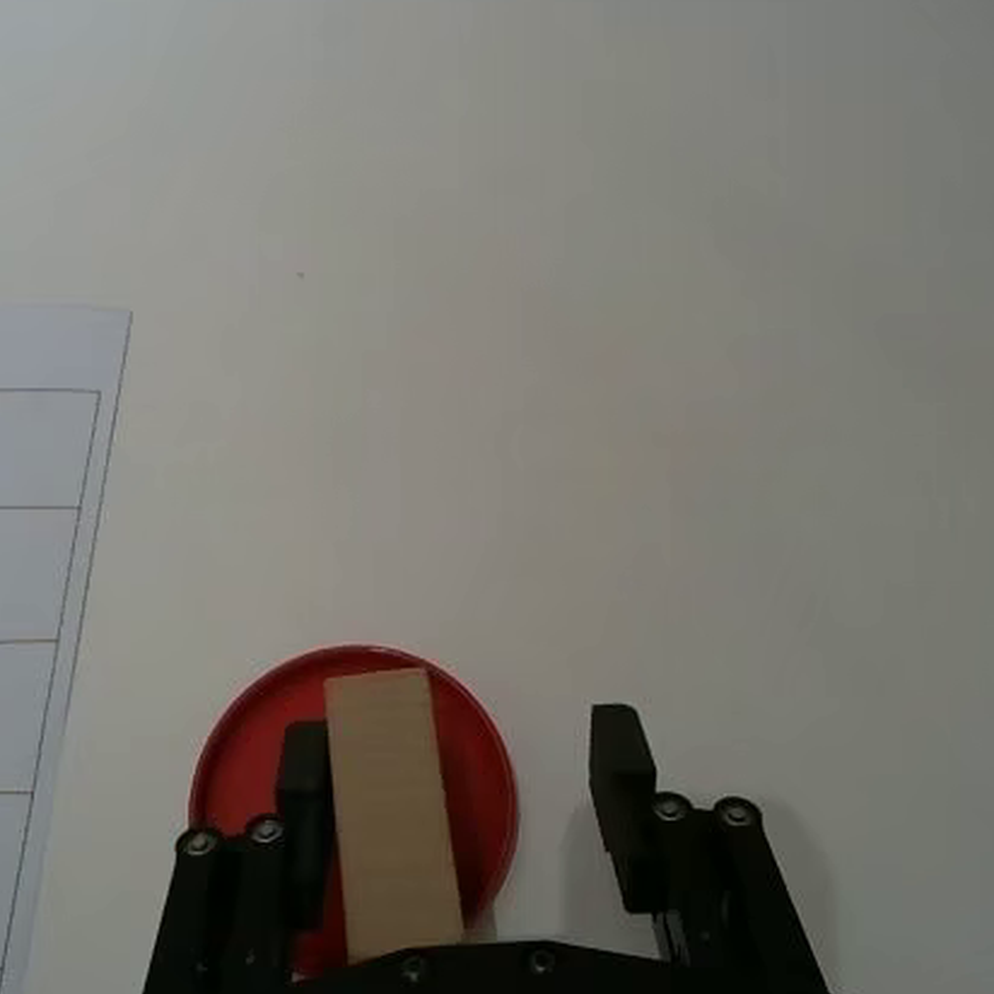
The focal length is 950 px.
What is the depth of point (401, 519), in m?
0.235
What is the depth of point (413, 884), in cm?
16.1
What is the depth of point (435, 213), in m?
0.270
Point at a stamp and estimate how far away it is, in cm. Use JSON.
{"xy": [384, 807], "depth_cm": 16.7}
